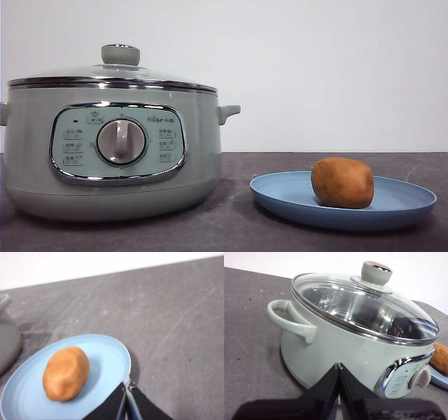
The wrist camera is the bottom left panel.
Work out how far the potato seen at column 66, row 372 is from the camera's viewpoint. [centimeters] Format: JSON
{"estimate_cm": 24.5}
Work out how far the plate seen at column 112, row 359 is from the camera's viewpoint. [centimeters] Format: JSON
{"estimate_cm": 32.5}
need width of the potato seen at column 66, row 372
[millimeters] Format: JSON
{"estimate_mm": 58}
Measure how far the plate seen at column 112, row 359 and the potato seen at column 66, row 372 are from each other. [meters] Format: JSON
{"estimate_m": 0.097}
